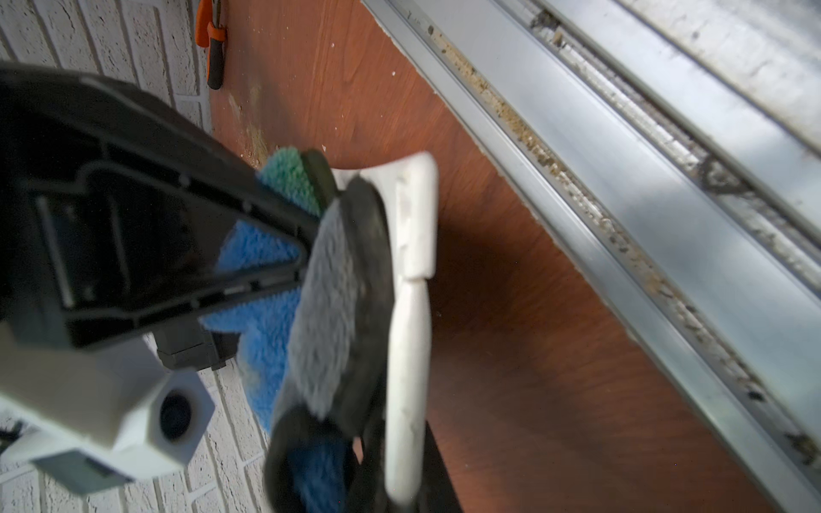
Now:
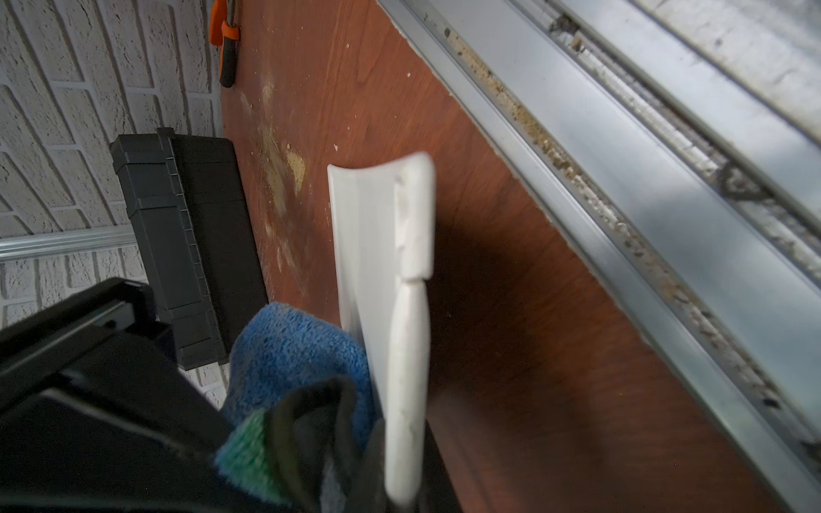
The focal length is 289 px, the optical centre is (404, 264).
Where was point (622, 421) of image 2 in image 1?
[611, 418]
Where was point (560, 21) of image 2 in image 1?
[541, 16]
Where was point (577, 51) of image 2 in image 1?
[559, 47]
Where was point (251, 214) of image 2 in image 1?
hidden
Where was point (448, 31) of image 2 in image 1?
[431, 28]
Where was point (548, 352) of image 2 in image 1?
[537, 350]
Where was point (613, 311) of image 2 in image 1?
[599, 307]
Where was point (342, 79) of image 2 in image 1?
[328, 79]
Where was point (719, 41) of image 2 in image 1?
[695, 34]
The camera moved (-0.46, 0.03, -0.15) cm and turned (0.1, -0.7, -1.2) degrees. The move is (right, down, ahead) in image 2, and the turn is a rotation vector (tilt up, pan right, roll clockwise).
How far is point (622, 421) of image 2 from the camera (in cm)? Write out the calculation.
Same point in image 1: (611, 418)
Lens distortion: small, but non-square pixels can throw off triangulation
Depth by eye ≈ 12.1 cm
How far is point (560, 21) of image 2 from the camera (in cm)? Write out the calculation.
Same point in image 1: (541, 16)
Lens distortion: small, but non-square pixels can throw off triangulation
Depth by eye ≈ 11.0 cm
